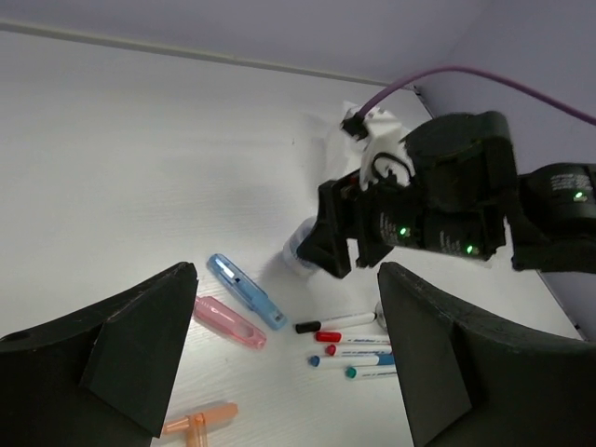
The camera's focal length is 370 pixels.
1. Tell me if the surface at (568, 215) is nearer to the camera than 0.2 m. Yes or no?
no
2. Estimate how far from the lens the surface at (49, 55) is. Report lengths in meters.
Around 0.506 m.
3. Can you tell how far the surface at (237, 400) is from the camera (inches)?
It's 14.7 in away.
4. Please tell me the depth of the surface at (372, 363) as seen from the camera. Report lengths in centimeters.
Roughly 45.7 cm from the viewpoint.
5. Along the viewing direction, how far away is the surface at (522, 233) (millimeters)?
Estimated at 257 mm.
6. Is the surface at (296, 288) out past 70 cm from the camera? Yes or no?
no
